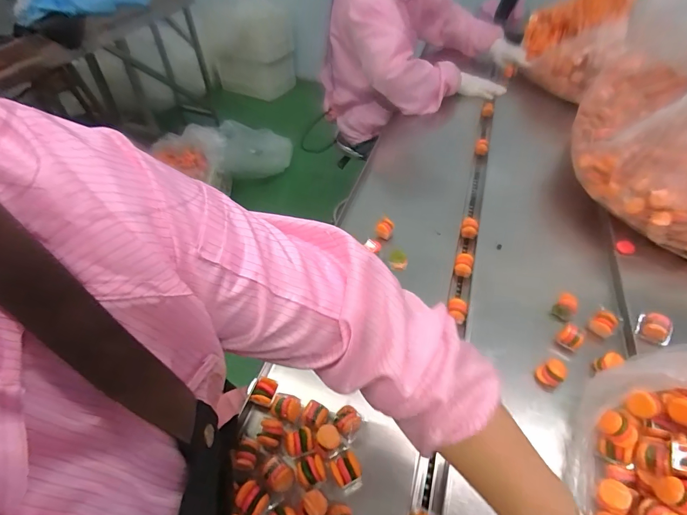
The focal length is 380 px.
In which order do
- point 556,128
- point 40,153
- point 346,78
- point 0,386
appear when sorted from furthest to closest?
point 346,78, point 556,128, point 40,153, point 0,386

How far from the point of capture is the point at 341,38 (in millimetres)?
1128

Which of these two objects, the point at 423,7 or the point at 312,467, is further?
the point at 423,7

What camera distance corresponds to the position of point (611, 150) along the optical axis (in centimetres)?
69.4

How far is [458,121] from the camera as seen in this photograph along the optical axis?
1.068 metres

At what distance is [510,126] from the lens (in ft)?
3.664

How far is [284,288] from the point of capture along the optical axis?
0.275m

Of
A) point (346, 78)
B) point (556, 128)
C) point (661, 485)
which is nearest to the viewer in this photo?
point (661, 485)

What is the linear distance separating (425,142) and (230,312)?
1035mm

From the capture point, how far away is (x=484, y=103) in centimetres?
105.9

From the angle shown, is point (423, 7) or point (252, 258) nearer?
point (252, 258)

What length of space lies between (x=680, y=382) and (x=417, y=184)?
0.966 metres

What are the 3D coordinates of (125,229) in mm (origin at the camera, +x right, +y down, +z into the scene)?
(-114, -14, 197)

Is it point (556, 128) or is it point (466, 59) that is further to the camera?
point (466, 59)

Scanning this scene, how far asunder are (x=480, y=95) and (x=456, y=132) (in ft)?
0.406

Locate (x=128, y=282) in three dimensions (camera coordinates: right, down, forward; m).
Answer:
(-0.113, 0.013, 0.200)

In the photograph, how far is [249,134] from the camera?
80.09 inches

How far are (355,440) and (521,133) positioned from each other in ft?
3.258

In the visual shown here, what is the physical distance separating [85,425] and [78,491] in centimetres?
3.6

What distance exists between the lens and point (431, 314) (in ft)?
1.069

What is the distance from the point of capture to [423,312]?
1.075 ft

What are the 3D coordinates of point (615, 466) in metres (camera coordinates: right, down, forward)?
(0.307, 0.236, 0.427)

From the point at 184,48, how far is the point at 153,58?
259 millimetres
